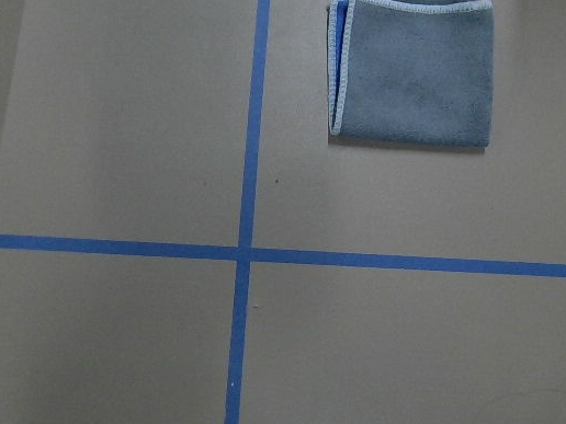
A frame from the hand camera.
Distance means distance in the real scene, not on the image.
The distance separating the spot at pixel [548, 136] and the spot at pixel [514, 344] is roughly 168 mm.
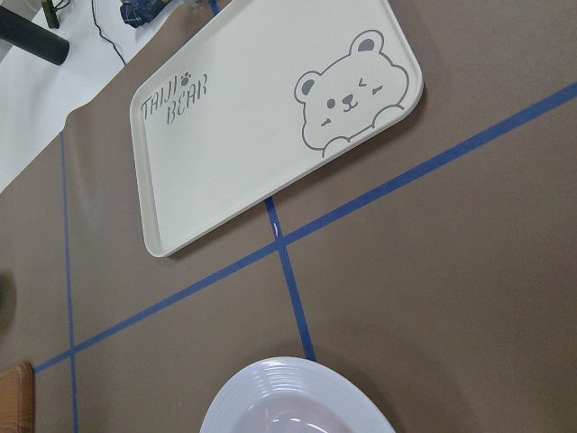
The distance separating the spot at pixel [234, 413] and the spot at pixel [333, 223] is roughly 194 mm.
